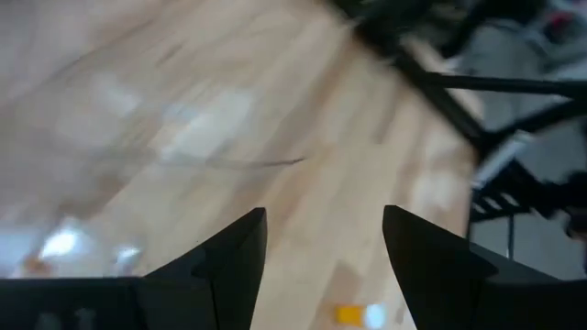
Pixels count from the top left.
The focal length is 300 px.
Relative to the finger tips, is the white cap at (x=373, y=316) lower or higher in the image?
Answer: In the image, the white cap at (x=373, y=316) appears lower than the finger tips.
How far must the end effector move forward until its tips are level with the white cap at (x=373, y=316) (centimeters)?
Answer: Close to 16.1 centimeters.
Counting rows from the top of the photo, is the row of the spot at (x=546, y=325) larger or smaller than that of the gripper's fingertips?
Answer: The row number is larger for the spot at (x=546, y=325).
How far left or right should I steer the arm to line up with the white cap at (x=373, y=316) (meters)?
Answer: Looks like 0.077 meters right.
